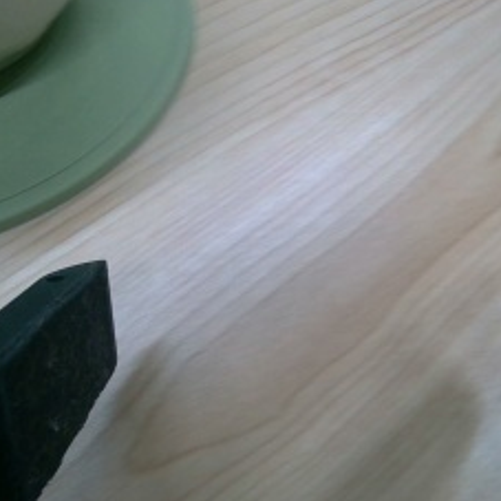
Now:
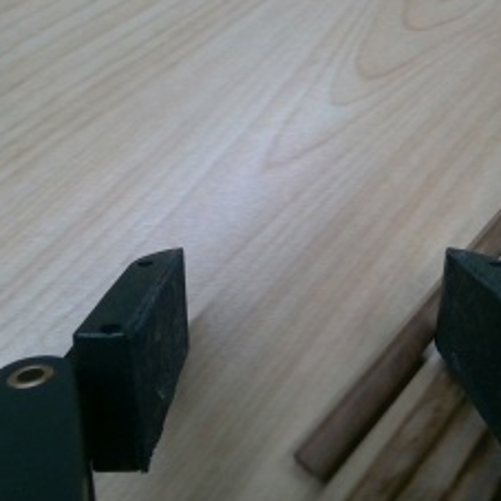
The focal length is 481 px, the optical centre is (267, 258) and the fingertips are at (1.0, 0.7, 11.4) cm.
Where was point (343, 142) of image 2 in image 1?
out of view
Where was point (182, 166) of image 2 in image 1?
[419, 142]
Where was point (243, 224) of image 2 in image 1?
[476, 203]
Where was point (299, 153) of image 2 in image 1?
out of view
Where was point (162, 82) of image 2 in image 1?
[400, 64]
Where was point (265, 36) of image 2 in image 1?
[494, 34]
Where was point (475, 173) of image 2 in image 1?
out of view
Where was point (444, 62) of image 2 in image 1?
out of view
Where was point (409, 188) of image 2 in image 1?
out of view
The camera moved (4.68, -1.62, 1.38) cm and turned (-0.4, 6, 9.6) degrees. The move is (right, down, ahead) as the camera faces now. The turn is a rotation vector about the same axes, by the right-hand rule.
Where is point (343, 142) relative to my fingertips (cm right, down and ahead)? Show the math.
Match in image 1: out of view, so can't triangulate
Depth ≈ 13.7 cm
Right of the camera = (x - centre x) · depth / focal length = (343 - 267) · 13.7 / 481 = 2.2 cm
Down from the camera = (y - centre y) · depth / focal length = (142 - 258) · 13.7 / 481 = -3.3 cm
From the fingertips = (right, down, depth) - fingertips = (2.2, -3.3, 13.7) - (1.0, 0.7, 11.4) = (1.2, -4.0, 2.3) cm
Is that point where the fingertips would close? no
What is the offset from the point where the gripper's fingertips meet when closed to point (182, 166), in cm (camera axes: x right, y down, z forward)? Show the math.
Match in image 1: (419, 142)
Lens distortion: small
With the camera's turn undone = (419, 142) rotated by (0.4, -6, -9.6) degrees = (345, 122)
Disparity in x = 345 - 182 = 163 px
Pixels from centre = 345 - 267 = 78 px
Depth = (focal length · move right - pixels from centre · move ahead) / disparity = (481 · 4.68 - 78 · 1.38) / 163 = (2251.08 - 107.64) / 163 = 2143.44 / 163 = 13.1 cm
Right of the camera = (x - centre x) · depth / focal length = (182 - 267) · 13.1 / 481 = -2.3 cm
Down from the camera = (y - centre y) · depth / focal length = (166 - 258) · 13.1 / 481 = -2.5 cm
From the fingertips = (right, down, depth) - fingertips = (-2.3, -2.5, 13.1) - (1.0, 0.7, 11.4) = (-3.3, -3.2, 1.7) cm
Is that point where the fingertips would close? no
